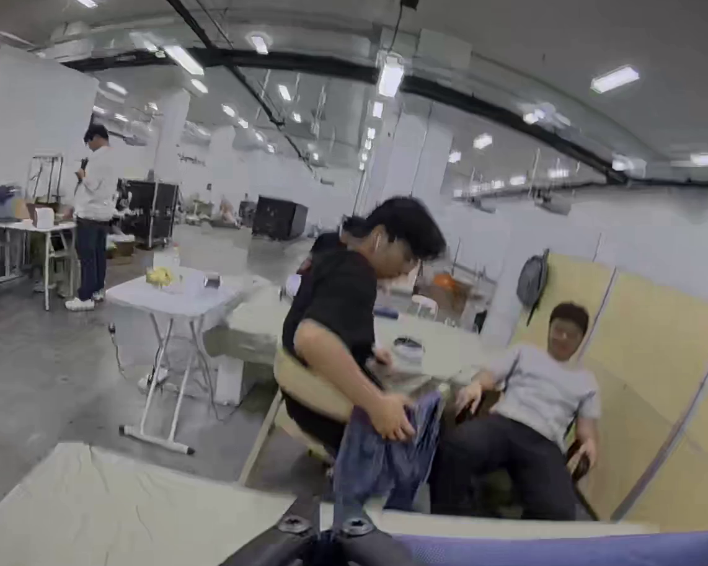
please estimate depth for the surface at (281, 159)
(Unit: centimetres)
around 707.7 cm

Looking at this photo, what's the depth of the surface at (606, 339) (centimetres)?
around 188.3 cm

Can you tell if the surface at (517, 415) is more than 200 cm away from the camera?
no

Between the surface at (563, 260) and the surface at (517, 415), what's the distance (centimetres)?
around 188.2 cm

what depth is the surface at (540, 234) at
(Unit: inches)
around 128.0 in

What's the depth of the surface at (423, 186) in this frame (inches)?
around 241.2 in

